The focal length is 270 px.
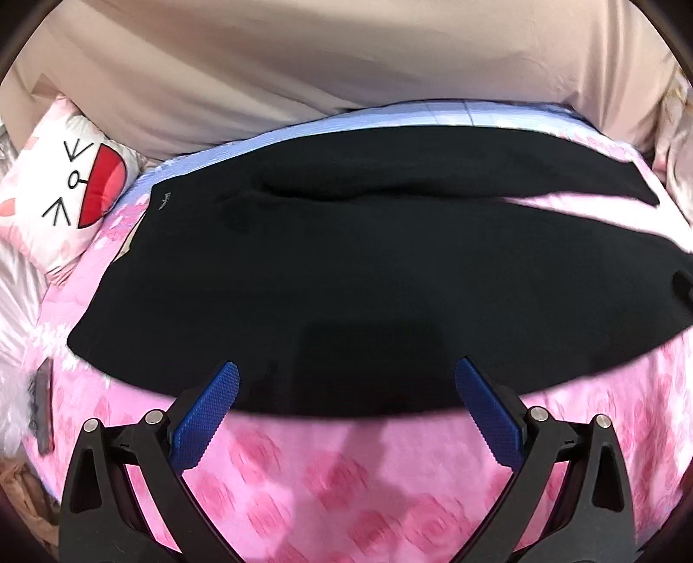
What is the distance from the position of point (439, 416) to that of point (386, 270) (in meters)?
0.11

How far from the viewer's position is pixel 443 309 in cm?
17.1

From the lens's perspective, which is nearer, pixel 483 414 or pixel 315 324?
pixel 483 414

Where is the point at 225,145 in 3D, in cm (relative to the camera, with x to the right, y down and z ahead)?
(-23.1, -26.1, 43.0)

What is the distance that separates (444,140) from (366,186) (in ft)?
0.47

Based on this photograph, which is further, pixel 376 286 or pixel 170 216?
pixel 170 216

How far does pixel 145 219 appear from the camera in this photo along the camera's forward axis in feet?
1.05

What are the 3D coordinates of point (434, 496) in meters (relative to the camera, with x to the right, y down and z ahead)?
(0.051, 0.123, 0.108)

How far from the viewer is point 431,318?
6.64 inches

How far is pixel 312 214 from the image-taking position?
9.19 inches

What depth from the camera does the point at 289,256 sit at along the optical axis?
0.704ft

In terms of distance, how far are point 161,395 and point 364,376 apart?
168mm

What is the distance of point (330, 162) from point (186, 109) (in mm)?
340

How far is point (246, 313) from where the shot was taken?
0.633 feet

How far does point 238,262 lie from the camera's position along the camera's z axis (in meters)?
0.22

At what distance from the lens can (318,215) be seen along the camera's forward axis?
232 mm

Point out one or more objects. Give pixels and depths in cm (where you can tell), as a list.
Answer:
- pink rose-print bed sheet (347,485): 12.1 cm
- cat-face pillow (65,191)
